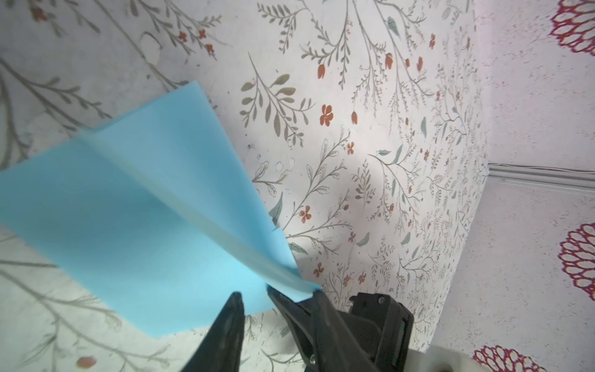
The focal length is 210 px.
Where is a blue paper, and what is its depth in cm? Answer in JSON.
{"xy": [137, 204], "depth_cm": 10.2}
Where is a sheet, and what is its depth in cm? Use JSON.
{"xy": [341, 87], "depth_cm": 17.8}
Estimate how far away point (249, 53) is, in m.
0.125
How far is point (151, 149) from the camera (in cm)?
10.1
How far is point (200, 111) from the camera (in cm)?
11.1
